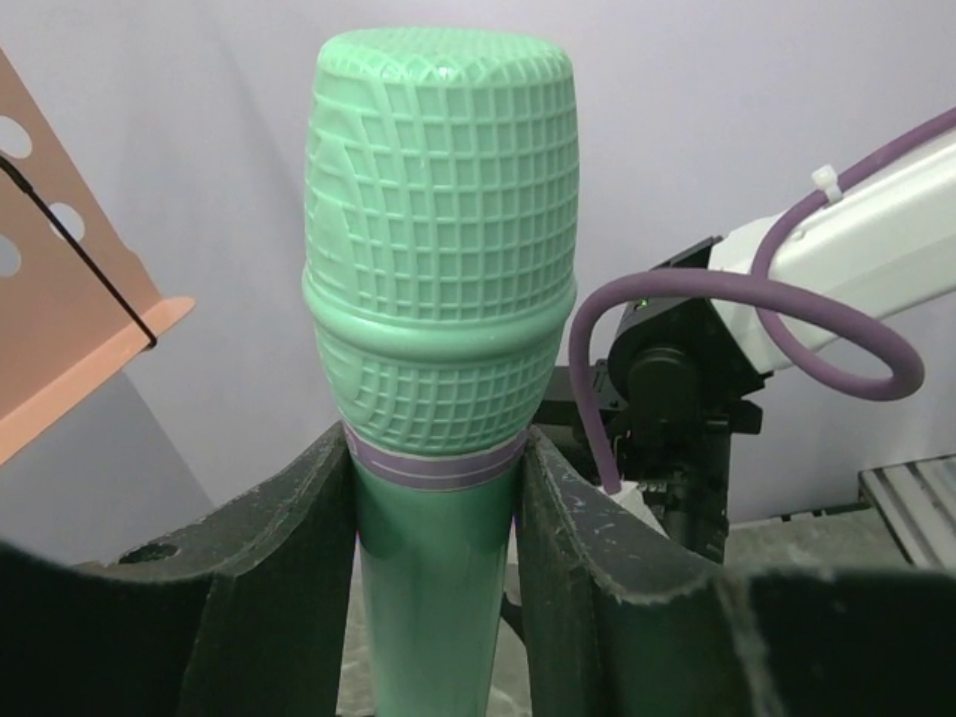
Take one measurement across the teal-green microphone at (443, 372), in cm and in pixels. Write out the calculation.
Physical size ≈ 3.6 cm
Edges: (326, 371), (548, 374)
Size in pixels = √((548 - 326)² + (374 - 371)²) = 222 px
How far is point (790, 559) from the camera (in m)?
0.593
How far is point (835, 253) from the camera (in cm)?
26.1
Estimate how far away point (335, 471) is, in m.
0.113
